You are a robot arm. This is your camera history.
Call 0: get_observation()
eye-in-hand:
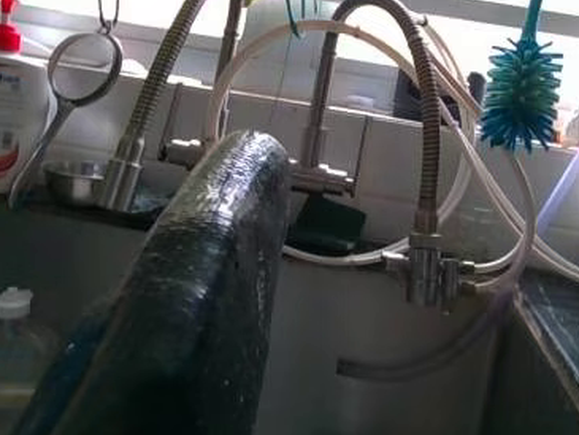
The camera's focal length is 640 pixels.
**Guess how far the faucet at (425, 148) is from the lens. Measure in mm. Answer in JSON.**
{"estimate_mm": 458}

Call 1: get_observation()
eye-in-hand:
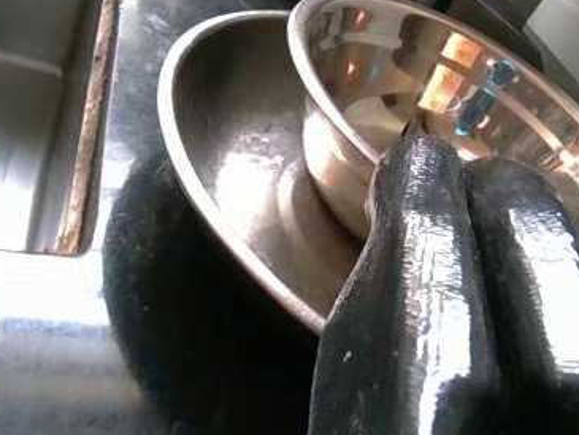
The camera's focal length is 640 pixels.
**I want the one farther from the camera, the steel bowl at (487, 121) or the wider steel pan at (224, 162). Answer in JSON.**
{"estimate": "steel bowl"}

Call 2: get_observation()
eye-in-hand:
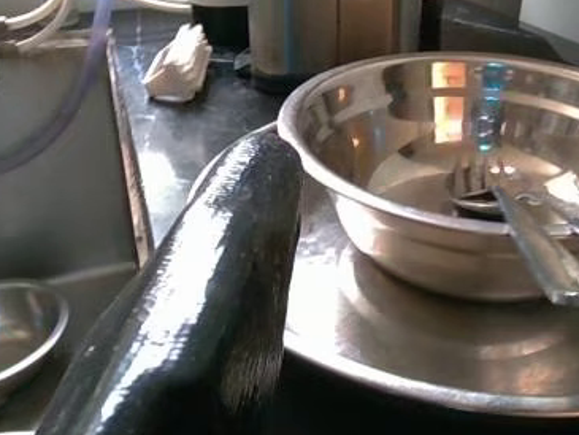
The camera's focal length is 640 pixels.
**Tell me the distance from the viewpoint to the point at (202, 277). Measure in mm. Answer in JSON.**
{"estimate_mm": 65}

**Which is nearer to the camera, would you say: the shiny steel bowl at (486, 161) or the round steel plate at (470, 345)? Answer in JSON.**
{"estimate": "round steel plate"}

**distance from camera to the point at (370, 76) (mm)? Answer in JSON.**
{"estimate_mm": 253}

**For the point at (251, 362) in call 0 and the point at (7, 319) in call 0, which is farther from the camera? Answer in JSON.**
{"estimate": "point at (7, 319) in call 0"}

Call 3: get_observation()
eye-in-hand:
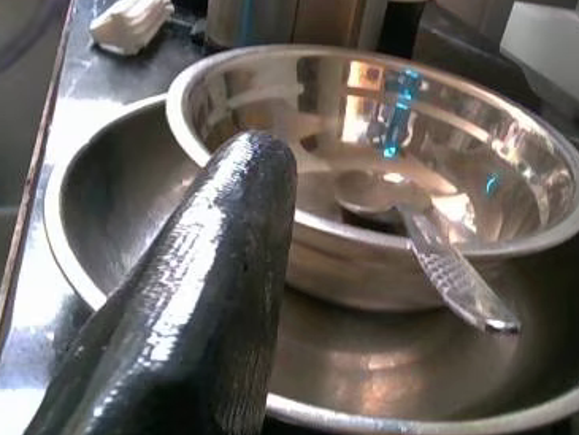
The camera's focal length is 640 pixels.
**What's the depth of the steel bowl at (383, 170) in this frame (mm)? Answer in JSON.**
{"estimate_mm": 257}

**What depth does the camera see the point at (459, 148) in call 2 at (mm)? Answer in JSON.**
{"estimate_mm": 261}

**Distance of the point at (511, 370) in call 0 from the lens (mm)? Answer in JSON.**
{"estimate_mm": 505}

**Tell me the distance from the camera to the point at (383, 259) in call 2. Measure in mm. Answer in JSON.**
{"estimate_mm": 217}

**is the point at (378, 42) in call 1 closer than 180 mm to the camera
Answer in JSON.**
{"estimate": false}

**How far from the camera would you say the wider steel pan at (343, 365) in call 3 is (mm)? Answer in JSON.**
{"estimate_mm": 192}

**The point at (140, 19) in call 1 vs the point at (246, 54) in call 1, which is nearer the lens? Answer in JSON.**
{"estimate": "point at (246, 54) in call 1"}

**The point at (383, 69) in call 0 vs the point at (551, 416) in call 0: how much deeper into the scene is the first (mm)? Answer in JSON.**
{"estimate_mm": 263}

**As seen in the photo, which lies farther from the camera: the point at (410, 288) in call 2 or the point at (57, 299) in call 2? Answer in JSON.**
{"estimate": "point at (57, 299) in call 2"}

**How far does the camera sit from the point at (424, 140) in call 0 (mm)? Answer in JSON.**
{"estimate_mm": 460}

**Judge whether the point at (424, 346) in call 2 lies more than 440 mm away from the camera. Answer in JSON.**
{"estimate": false}

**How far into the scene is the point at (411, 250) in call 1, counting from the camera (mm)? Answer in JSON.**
{"estimate_mm": 63}

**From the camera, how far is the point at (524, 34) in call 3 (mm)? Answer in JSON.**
{"estimate_mm": 568}

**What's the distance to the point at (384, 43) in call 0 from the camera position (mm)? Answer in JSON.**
{"estimate_mm": 550}

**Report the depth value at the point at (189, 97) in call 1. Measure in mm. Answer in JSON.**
{"estimate_mm": 193}

